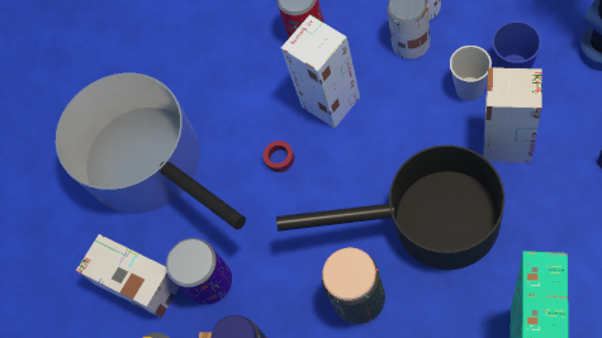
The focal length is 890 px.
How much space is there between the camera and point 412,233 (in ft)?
4.52

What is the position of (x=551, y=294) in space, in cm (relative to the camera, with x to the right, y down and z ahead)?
(29.3, 14.7, 102.4)

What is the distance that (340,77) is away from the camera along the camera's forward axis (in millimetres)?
1378

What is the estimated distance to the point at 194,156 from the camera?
1.46 m

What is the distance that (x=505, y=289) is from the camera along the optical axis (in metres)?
1.32

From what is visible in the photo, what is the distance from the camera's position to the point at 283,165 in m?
1.44

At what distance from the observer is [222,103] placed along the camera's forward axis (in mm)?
1528

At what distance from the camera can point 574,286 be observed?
130.8 centimetres

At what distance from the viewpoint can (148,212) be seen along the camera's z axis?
4.824 ft

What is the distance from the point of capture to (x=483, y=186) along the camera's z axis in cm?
138.9
